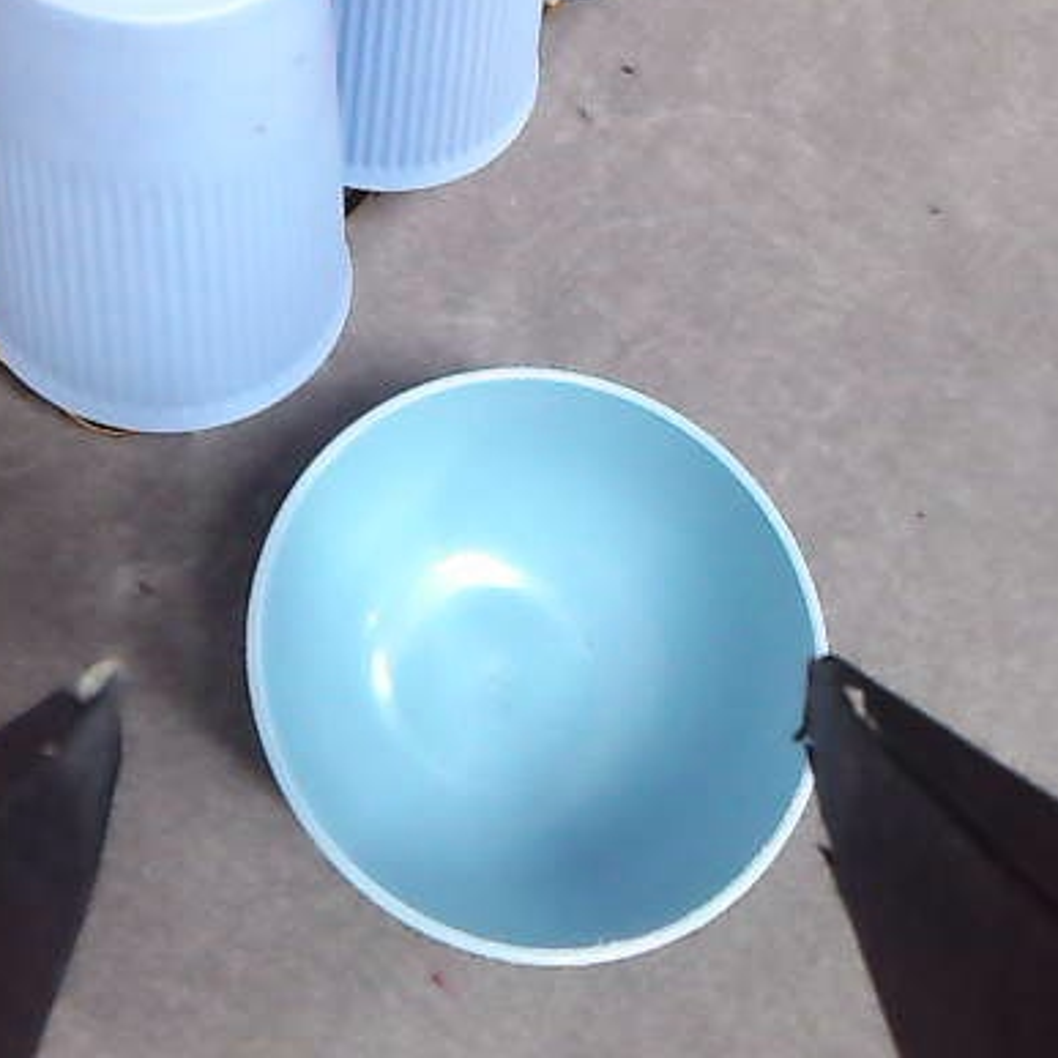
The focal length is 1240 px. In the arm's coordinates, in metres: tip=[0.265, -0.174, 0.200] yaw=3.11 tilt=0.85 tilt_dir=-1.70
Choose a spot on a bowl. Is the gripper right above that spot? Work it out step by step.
Bowl: at (534, 635)
Where the gripper would land: (402, 881)
Offset right in the picture ≈ 0.034 m
Offset up in the picture ≈ 0.061 m
Picture right, in the arm's axes = (cos(yaw), sin(yaw)) = (cos(3.11), sin(3.11)) = (-1.000, 0.032)
Picture up, in the arm's axes = (-sin(yaw), cos(yaw)) = (-0.032, -1.000)
Move = offset right · picture right + offset up · picture up = 0.034 · (-1.000, 0.032) + 0.061 · (-0.032, -1.000) = (-0.036, -0.060) m
Target = tip + move = (0.265, -0.174) + (-0.036, -0.060) = (0.229, -0.234) m
Distance to move = √((-0.036)² + (-0.060)²) = 0.070 m
Lined up (within 0.02 m)? 0.070 ≥ 0.02, so no
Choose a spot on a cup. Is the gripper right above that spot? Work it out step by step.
Cup: at (146, 45)
Where the gripper would land: (402, 881)
Offset right in the picture ≈ -0.046 m
Offset up in the picture ≈ 0.105 m
Picture right, in the arm's axes = (cos(yaw), sin(yaw)) = (cos(3.11), sin(3.11)) = (-1.000, 0.032)
Picture up, in the arm's axes = (-sin(yaw), cos(yaw)) = (-0.032, -1.000)
Move = offset right · picture right + offset up · picture up = -0.046 · (-1.000, 0.032) + 0.105 · (-0.032, -1.000) = (0.043, -0.106) m
Target = tip + move = (0.265, -0.174) + (0.043, -0.106) = (0.308, -0.280) m
Distance to move = √(0.043² + (-0.106)²) = 0.114 m
Lined up (within 0.02 m)? 0.114 ≥ 0.02, so no
